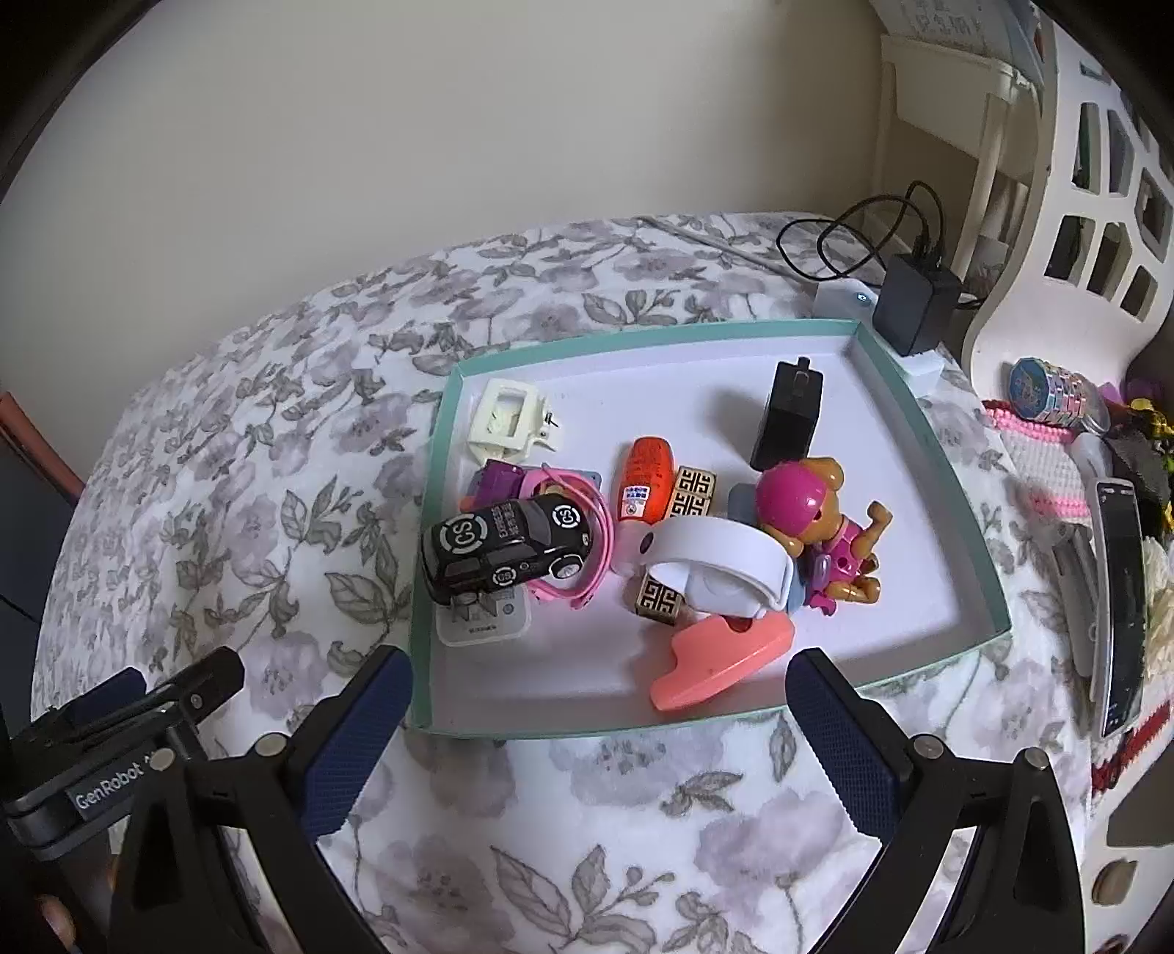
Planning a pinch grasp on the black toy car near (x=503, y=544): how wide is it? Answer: 3 cm.
